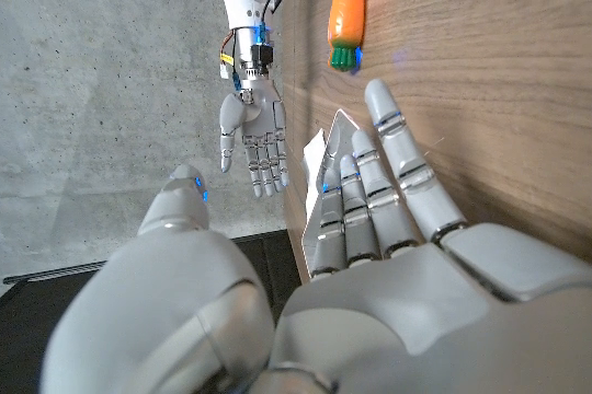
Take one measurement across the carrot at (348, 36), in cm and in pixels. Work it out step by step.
Physical size: about 3.9 cm
Endpoints: (328, 36), (363, 36)
Apparent size = 363 - 328 = 35 px
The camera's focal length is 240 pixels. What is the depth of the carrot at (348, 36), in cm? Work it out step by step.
Depth = focal length * physical size / apparent size = 240 * 3.9 / 35 = 26.7 cm
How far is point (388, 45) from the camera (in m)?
0.235
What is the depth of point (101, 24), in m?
0.685
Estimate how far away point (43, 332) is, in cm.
61.4
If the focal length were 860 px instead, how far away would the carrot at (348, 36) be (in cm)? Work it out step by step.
Depth = focal length * physical size / apparent size = 860 * 3.9 / 35 = 95.8 cm
